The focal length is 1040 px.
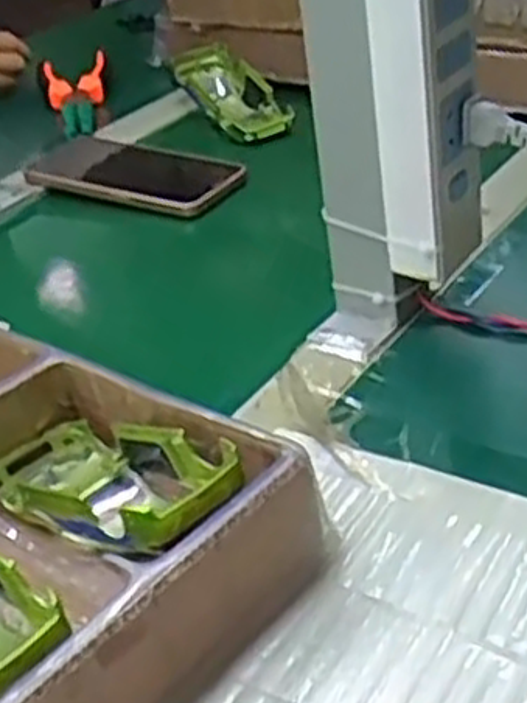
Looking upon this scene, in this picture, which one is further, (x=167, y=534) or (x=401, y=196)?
(x=401, y=196)

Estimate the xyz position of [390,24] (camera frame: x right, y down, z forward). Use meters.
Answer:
(0.058, -0.147, 0.470)

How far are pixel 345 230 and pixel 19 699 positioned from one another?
0.304m

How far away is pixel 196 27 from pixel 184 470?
2.075 feet

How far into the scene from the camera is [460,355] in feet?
1.835

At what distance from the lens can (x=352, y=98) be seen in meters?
0.506

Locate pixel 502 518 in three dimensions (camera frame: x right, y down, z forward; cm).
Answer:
(10.0, 7.0, 42.8)

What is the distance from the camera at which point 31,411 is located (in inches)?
19.69

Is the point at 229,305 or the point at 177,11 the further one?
the point at 229,305

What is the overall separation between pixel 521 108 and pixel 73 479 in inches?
20.02

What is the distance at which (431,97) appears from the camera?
48.5 centimetres

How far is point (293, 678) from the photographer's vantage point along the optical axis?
376 millimetres

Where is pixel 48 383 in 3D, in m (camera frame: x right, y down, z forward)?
(-0.098, 0.015, 0.499)

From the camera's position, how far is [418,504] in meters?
0.445

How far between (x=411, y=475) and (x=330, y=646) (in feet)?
0.326

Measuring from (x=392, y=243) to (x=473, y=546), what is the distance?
0.577 ft

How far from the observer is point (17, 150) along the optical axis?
96.1 centimetres

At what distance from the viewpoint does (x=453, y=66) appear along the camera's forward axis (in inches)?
19.20

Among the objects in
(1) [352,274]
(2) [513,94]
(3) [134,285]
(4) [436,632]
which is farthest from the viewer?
(3) [134,285]

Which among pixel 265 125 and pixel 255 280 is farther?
pixel 255 280

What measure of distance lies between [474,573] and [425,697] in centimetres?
6.5

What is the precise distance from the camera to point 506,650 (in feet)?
1.222

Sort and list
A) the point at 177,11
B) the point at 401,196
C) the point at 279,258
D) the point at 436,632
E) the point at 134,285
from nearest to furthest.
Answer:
the point at 436,632, the point at 401,196, the point at 177,11, the point at 279,258, the point at 134,285
